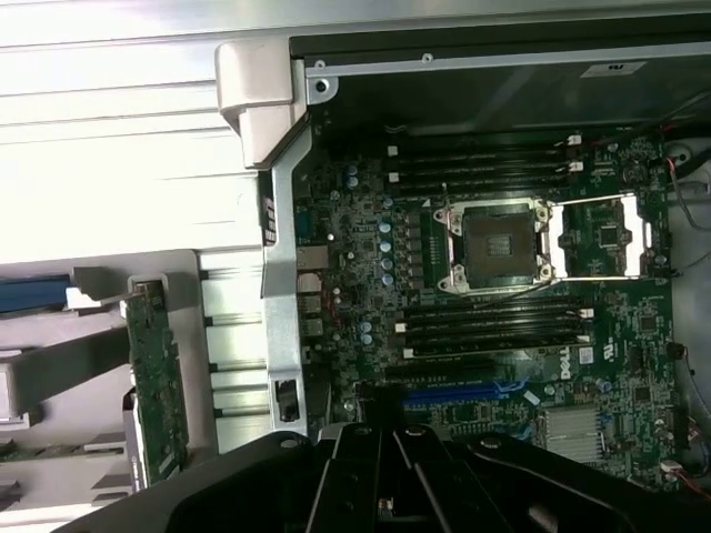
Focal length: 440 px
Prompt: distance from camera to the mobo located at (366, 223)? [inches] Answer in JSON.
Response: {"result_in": 13.7}

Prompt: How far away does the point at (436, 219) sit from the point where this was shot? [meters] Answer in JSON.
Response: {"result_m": 0.348}

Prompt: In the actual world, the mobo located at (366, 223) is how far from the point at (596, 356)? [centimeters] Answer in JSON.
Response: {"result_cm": 21.7}

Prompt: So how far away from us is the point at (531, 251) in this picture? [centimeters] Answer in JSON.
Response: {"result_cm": 34.9}

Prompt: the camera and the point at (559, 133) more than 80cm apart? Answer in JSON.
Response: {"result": false}

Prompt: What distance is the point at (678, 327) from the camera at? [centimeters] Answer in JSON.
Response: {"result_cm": 36.8}

